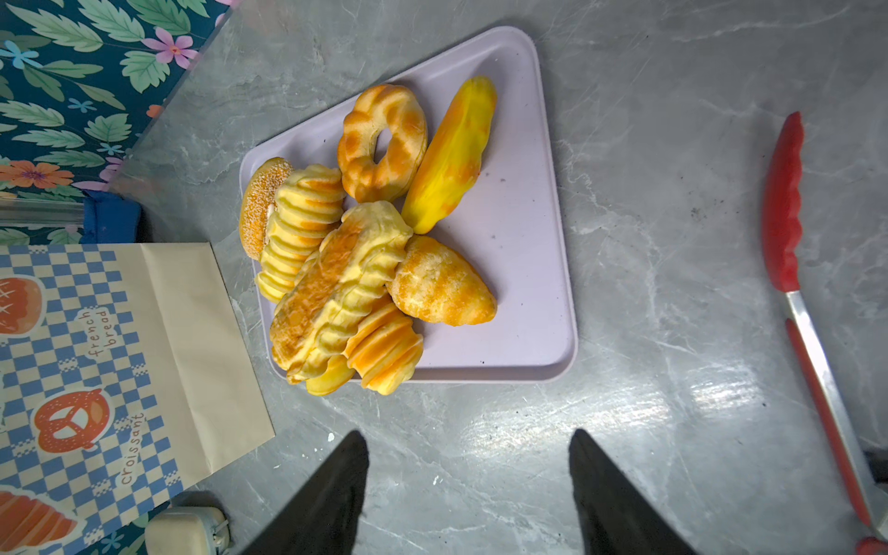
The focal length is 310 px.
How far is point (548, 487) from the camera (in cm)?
27.0
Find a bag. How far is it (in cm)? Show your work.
Pixel: (134, 409)
Opposite edges: (136, 244), (136, 516)
Size in the image = 516 - 244 = 272 px
Actual size ≈ 27.5 cm
Depth = focal length × actual size / size in the image = 310 × 27.5 / 272 = 31.3 cm
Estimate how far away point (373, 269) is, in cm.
22.8
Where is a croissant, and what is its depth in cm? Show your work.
Pixel: (439, 290)
Opposite edges: (431, 321), (461, 256)
Size in the image = √((461 - 431)² + (321 - 256)²) = 72 px
Actual size ≈ 5.8 cm
Depth = focal length × actual size / size in the image = 310 × 5.8 / 72 = 25.0 cm
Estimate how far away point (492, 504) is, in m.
0.294
